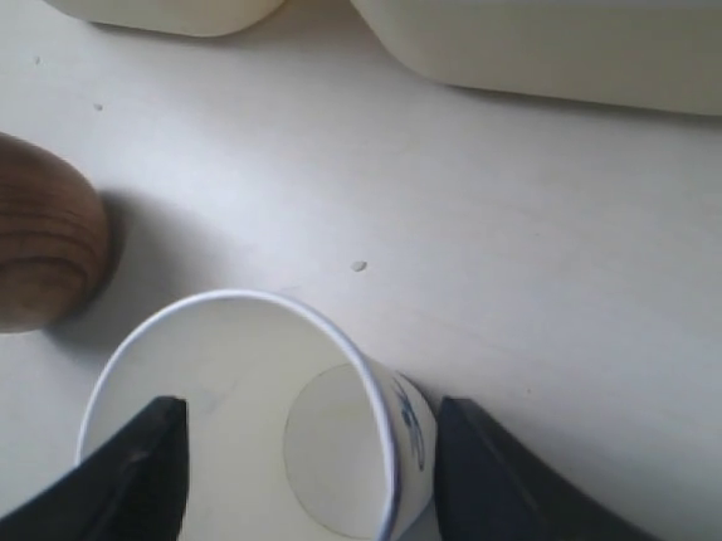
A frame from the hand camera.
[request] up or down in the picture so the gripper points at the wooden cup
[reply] Up.
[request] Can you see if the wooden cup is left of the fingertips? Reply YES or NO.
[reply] YES.
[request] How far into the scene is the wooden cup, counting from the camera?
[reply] ~0.209 metres.
